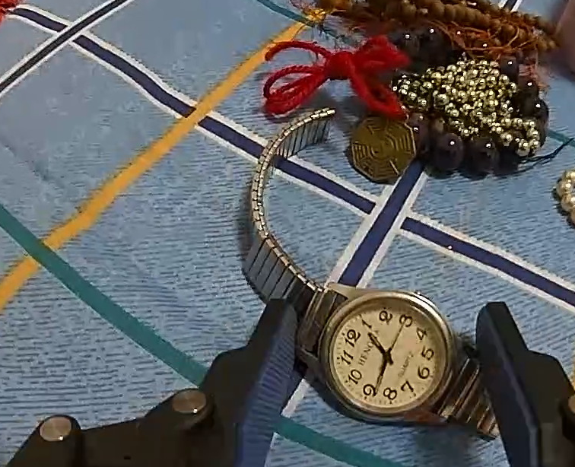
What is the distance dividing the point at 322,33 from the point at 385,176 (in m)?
0.086

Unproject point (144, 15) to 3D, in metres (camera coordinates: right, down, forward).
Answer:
(-0.070, -0.097, 0.192)

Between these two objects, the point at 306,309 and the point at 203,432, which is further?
the point at 306,309

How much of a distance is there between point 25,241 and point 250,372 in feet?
0.285

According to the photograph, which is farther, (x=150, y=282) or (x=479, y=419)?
(x=150, y=282)

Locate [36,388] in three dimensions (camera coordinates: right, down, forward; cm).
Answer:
(-6.8, 4.1, 10.6)

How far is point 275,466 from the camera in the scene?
0.102m

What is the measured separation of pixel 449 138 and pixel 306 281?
0.077 meters

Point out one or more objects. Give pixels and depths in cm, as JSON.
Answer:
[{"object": "silver watch", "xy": [388, 357], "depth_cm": 11.1}, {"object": "brass coin", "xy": [384, 148], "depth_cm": 15.7}, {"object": "blue checked cloth", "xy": [76, 201], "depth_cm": 14.0}]

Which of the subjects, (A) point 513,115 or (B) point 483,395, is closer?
(B) point 483,395

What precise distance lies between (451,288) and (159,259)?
8.7 cm

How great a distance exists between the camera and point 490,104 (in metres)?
0.164

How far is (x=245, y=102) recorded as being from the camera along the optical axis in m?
0.173

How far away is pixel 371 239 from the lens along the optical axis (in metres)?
0.144

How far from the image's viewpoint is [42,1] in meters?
0.197

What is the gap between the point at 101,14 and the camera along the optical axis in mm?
191

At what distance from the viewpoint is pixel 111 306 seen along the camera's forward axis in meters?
0.123

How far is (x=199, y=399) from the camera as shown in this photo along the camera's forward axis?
0.266 ft
